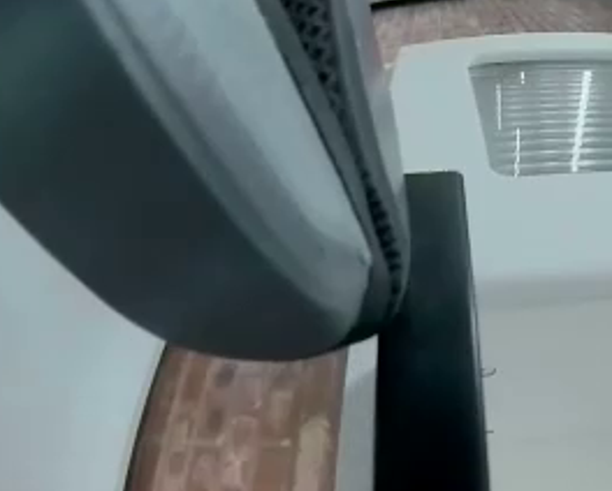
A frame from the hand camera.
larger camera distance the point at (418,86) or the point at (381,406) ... The point at (418,86)
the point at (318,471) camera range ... 40.2 cm
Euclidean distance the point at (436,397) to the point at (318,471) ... 43.2 cm
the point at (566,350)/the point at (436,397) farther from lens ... The point at (566,350)
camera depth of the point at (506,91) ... 21.6 cm
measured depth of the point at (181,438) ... 54.0 cm
